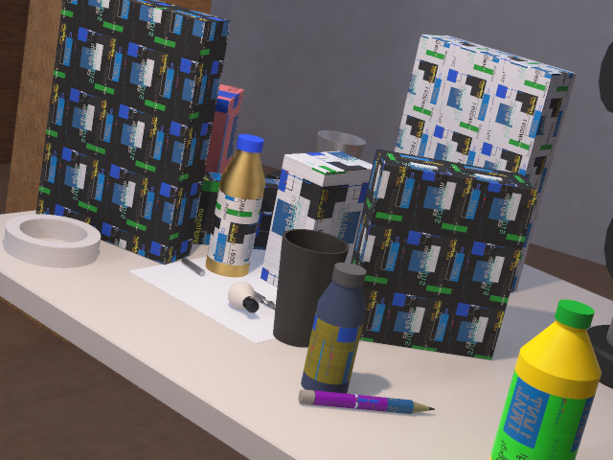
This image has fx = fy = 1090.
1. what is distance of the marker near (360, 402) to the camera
Roughly 1.01 metres
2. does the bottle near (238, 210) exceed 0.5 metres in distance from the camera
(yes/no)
Yes
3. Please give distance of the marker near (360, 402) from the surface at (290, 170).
Roughly 0.33 metres
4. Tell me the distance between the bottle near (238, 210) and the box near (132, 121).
Roughly 0.16 metres
